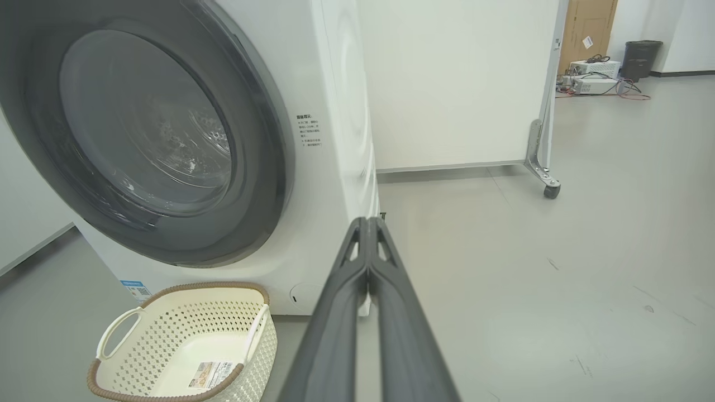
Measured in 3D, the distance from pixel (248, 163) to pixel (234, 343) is 46.1 centimetres.
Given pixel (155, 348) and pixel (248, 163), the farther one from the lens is pixel (155, 348).
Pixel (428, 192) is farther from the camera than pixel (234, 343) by 53.0 centimetres.
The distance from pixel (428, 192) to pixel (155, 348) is 103.9 centimetres.
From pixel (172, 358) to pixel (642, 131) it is 230.2 centimetres.
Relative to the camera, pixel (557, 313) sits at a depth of 61.1 centimetres.
